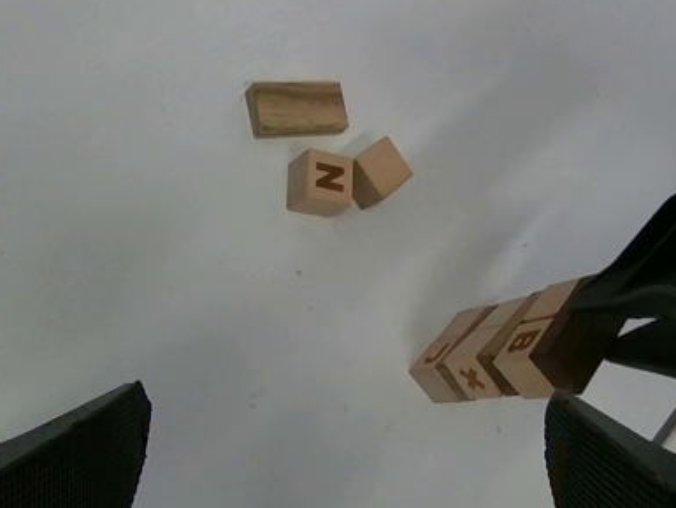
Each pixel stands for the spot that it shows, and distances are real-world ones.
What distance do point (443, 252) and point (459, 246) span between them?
15mm

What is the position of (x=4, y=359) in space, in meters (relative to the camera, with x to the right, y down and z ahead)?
(-0.163, 0.052, 0.339)

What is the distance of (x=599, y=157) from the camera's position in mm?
565

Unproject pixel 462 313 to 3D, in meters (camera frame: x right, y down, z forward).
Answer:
(0.085, 0.041, 0.461)

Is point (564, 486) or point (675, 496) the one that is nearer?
point (675, 496)

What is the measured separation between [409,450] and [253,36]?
277 mm

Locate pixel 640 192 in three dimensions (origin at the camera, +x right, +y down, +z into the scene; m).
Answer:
(0.258, -0.052, 0.580)

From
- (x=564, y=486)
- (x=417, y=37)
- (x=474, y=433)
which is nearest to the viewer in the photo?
(x=564, y=486)

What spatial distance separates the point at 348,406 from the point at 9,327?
0.192 meters

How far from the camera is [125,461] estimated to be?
0.134 metres

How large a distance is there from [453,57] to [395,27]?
0.165 feet

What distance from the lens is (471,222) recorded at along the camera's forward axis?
0.489 meters

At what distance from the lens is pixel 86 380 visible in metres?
0.353

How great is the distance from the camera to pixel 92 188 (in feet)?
1.231

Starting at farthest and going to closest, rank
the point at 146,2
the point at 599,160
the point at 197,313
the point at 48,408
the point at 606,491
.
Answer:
the point at 599,160 > the point at 146,2 > the point at 197,313 > the point at 48,408 > the point at 606,491

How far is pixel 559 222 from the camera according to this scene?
529 millimetres

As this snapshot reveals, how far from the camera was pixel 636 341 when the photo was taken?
329 mm

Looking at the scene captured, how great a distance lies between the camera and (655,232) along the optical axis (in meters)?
0.311

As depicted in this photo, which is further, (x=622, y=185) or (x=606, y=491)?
(x=622, y=185)

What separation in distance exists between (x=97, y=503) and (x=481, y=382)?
29.4 centimetres

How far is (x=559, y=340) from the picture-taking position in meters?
0.333

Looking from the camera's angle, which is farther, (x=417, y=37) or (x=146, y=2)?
(x=417, y=37)

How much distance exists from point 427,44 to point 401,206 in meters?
0.125
